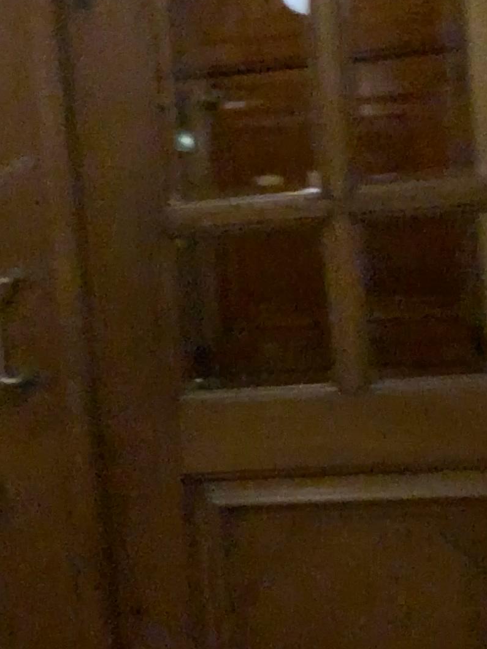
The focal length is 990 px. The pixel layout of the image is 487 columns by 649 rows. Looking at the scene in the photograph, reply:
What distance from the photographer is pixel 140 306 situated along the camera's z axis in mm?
1953

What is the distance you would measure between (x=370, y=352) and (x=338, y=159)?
38cm

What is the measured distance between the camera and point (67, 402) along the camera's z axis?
2.00 metres

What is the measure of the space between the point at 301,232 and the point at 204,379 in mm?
359

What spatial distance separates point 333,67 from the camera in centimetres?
183

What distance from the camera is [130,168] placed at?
191cm

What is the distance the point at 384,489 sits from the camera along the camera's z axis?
193 centimetres

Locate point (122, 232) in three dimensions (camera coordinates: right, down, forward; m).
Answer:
(-0.24, -0.18, 1.92)

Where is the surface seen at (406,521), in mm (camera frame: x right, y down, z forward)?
(315, 380, 1912)

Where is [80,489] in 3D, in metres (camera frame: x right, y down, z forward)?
(-0.32, 0.33, 1.99)

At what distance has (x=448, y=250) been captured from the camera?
6.11ft

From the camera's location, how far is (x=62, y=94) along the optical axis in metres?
1.92

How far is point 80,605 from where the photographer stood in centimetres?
202

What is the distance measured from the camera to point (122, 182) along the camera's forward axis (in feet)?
6.26
